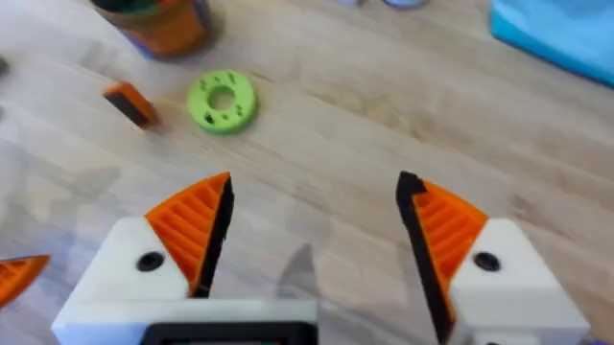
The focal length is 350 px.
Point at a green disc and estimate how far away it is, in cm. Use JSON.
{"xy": [224, 120], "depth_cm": 44.9}
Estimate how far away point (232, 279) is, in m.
0.405
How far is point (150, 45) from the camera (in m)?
0.459
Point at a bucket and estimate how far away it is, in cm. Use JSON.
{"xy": [163, 25], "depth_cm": 42.9}
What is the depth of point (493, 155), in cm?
44.3
